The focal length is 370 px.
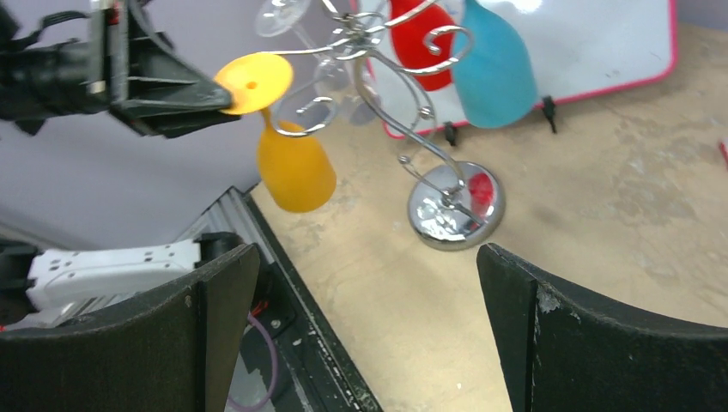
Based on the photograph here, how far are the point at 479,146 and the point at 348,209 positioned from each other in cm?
24.7

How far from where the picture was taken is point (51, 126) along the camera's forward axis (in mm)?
608

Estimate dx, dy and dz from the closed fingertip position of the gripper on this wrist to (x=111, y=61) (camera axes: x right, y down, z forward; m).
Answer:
(-0.196, -0.130, 0.131)

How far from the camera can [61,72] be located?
0.960ft

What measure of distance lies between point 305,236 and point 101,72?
0.444 m

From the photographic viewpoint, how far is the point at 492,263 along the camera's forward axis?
0.134 m

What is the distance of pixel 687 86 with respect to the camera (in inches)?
19.86

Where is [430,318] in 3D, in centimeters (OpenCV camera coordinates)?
(8.1, 14.5, 50.8)

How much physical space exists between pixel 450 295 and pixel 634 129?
34.2 centimetres

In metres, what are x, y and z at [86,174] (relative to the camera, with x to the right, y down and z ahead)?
(-0.522, -0.069, 0.676)

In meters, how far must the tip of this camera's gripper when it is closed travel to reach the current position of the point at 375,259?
0.448

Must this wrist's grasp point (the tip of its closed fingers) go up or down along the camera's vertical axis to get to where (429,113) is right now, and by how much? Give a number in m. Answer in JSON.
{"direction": "up", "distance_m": 0.115}

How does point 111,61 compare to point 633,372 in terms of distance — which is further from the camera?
point 111,61

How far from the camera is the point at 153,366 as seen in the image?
0.078 m

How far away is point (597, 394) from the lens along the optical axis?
0.073 metres

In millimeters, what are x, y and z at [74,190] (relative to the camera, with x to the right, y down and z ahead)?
(-549, -39, 681)

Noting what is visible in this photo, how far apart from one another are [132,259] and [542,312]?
0.555 m

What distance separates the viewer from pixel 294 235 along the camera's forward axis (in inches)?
27.46

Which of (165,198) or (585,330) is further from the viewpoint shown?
(165,198)

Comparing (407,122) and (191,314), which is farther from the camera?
(407,122)

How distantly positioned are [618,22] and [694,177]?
22.1cm

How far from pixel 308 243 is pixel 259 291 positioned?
4.61 inches

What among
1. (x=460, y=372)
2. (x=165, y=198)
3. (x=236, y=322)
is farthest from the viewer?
(x=165, y=198)

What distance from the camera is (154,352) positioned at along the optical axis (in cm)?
7.9

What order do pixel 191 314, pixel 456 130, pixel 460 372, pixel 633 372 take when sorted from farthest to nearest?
pixel 456 130, pixel 460 372, pixel 191 314, pixel 633 372

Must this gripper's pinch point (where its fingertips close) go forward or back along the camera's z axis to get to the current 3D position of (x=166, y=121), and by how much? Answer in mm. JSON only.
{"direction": "forward", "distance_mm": 168}

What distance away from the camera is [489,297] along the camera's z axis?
0.137 metres
